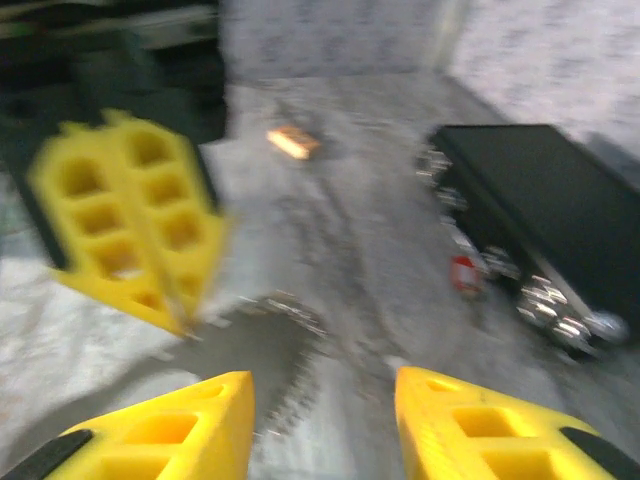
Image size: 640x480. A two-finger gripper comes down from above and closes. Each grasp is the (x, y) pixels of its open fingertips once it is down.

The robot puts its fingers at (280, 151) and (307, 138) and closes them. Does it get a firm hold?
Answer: Yes

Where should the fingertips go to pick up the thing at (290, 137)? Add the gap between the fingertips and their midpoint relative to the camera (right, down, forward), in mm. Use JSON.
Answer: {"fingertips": [[266, 150], [319, 139]], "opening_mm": 81, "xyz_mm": [-36, -126, 518]}

